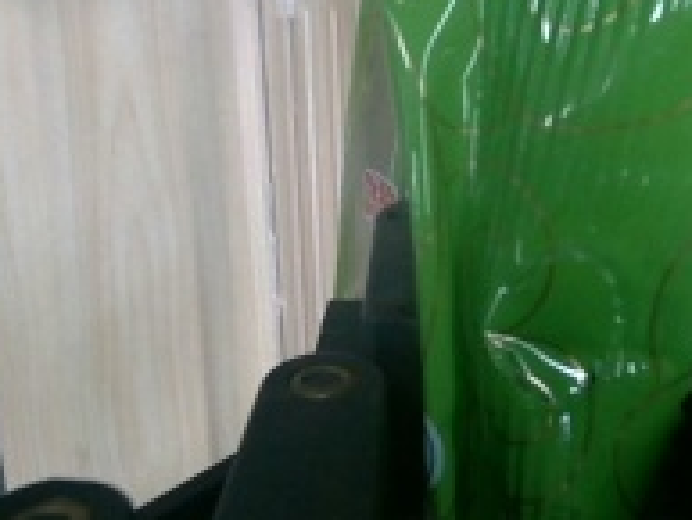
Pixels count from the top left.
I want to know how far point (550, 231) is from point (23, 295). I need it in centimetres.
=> about 30 cm
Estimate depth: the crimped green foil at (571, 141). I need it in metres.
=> about 0.06 m
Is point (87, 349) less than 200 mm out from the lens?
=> no
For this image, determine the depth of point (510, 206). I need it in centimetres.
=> about 7 cm
